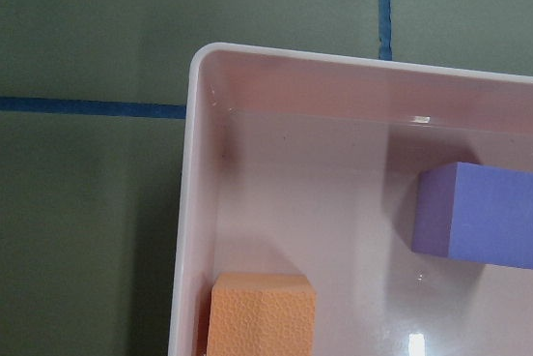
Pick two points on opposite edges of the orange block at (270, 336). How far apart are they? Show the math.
Real span ~ 5.9 cm
Edges: (209, 332), (312, 339)
Span in pixels = sqrt((312 - 209)**2 + (339 - 332)**2) = 103 px
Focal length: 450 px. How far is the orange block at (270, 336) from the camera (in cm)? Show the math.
Depth = focal length * real span / span in pixels = 450 * 5.9 / 103 = 25.8 cm
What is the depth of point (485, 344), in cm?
33.8
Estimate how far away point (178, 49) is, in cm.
32.7
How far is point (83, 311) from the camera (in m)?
0.307
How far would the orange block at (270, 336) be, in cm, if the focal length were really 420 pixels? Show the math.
Depth = focal length * real span / span in pixels = 420 * 5.9 / 103 = 24.1 cm
